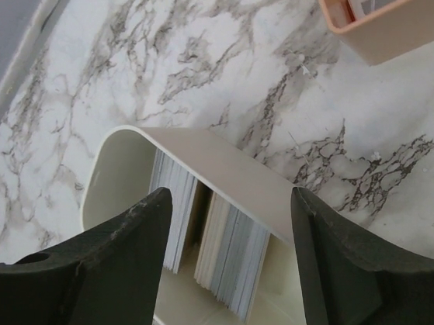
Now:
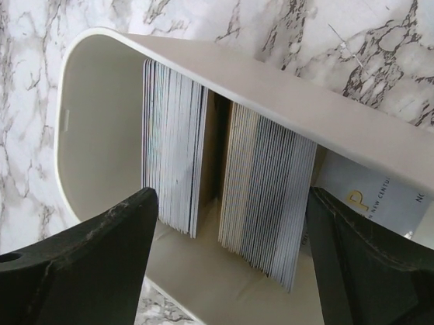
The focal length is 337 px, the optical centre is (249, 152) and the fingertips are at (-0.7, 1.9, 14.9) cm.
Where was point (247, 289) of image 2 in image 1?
[210, 317]
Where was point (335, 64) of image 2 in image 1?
[291, 159]
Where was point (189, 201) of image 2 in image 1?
[176, 249]
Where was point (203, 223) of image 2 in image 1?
[183, 263]
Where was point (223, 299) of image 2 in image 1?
[192, 321]
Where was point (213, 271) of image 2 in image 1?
[187, 302]
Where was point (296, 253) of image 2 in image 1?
[246, 294]
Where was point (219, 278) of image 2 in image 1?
[191, 306]
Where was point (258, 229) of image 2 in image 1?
[224, 272]
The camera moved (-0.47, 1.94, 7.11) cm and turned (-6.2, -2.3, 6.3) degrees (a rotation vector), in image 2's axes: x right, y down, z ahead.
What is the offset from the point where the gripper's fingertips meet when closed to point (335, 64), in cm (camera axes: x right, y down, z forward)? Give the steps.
In image 1: (291, 159)
Lens distortion: small
With the camera's turn undone = (291, 159) rotated by (6.2, 2.3, -6.3) degrees = (304, 117)
Shift in y = 117 - 64 = 53 px
Pixels from centre = 117 - 152 = -35 px
Depth = (focal length * move down - pixels from centre * move ahead) / shift = (337 * 1.94 - (-35) * 7.11) / 53 = (653.78 - (-248.85)) / 53 = 902.63 / 53 = 17.0 cm
Right of the camera = (x - centre x) * depth / focal length = (335 - 249) * 17.0 / 337 = 4.3 cm
Down from the camera = (y - centre y) * depth / focal length = (64 - 152) * 17.0 / 337 = -4.4 cm
From the fingertips = (right, down, depth) - fingertips = (4.3, -4.4, 17.0) - (-0.7, 1.9, 14.9) = (5.0, -6.3, 2.1) cm
Between the fingers? no
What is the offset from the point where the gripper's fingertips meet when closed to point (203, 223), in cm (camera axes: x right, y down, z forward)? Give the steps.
In image 1: (183, 263)
Lens distortion: small
With the camera's turn undone = (183, 263) rotated by (6.2, 2.3, -6.3) degrees = (209, 229)
Shift in x = 209 - 203 = 6 px, too small to triangulate
Depth ≈ 17.4 cm
Right of the camera = (x - centre x) * depth / focal length = (203 - 249) * 17.4 / 337 = -2.4 cm
Down from the camera = (y - centre y) * depth / focal length = (223 - 152) * 17.4 / 337 = 3.7 cm
From the fingertips = (right, down, depth) - fingertips = (-2.4, 3.7, 17.4) - (-0.7, 1.9, 14.9) = (-1.7, 1.8, 2.5) cm
Between the fingers? no
